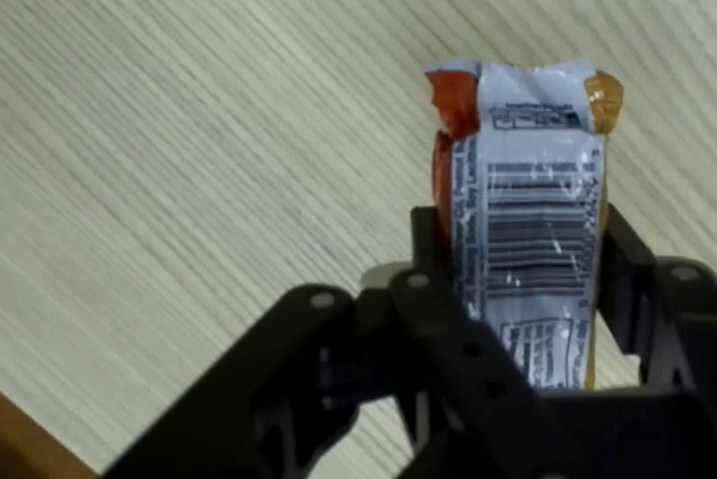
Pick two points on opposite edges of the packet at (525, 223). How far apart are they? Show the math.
Actual size ≈ 3.7 cm
Opposite edges: (440, 224), (605, 223)
Size in pixels = √((605 − 440)² + (224 − 223)²) = 165 px
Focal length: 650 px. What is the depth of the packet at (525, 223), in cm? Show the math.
Distance = focal length × actual size ÷ size in pixels = 650 × 3.7 ÷ 165 = 14.6 cm
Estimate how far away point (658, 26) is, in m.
0.200
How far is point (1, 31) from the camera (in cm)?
22.0
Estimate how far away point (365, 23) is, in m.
0.208
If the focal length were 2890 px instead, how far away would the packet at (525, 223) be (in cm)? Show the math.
Distance = focal length × actual size ÷ size in pixels = 2890 × 3.7 ÷ 165 = 64.8 cm
